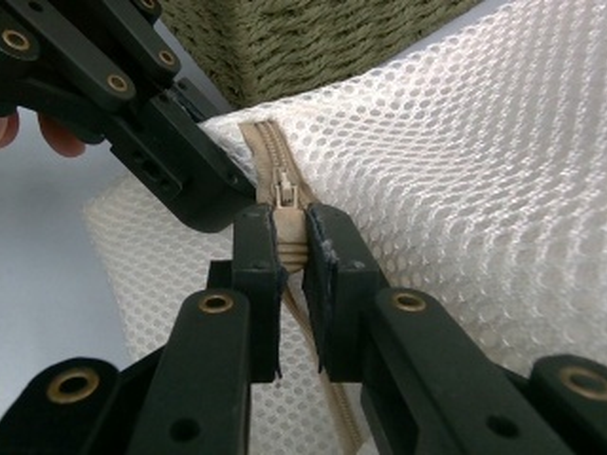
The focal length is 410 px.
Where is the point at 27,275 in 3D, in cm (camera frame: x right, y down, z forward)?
(-14.1, 2.5, 19.7)

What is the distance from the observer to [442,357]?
0.194ft

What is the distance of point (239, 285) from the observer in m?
0.074

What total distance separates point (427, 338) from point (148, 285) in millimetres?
149

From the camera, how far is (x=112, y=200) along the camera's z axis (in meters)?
0.210

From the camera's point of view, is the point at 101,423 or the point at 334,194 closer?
the point at 101,423

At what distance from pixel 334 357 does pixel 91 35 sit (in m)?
0.111

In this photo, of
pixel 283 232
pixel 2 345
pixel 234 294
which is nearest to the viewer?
pixel 234 294

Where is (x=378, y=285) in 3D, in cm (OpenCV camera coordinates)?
(1.3, 1.0, 7.5)

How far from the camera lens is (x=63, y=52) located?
0.090 meters

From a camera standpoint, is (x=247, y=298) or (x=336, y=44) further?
(x=336, y=44)

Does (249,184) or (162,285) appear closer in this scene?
(249,184)

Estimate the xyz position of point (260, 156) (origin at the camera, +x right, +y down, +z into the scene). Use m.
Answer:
(-0.011, -0.019, 0.108)

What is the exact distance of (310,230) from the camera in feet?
0.299

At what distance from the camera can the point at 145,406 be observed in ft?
0.159

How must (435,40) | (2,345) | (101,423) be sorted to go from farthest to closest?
(435,40) → (2,345) → (101,423)

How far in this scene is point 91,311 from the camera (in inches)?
7.26

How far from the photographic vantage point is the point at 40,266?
0.653 feet

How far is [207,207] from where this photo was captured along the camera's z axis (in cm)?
12.0

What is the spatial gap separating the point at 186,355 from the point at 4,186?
239 mm

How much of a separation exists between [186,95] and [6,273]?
15.2cm

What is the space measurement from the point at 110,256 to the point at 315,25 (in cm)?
14.6

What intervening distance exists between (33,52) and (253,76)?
0.113 meters
